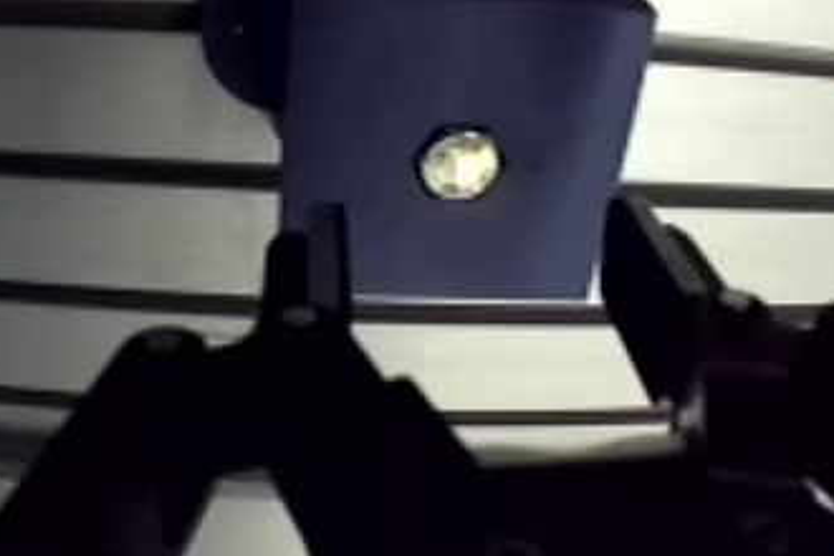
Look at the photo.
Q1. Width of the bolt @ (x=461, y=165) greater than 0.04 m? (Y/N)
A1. N

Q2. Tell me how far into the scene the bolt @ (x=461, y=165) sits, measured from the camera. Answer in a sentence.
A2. Seen from the camera, the bolt @ (x=461, y=165) lies at a depth of 202 mm.

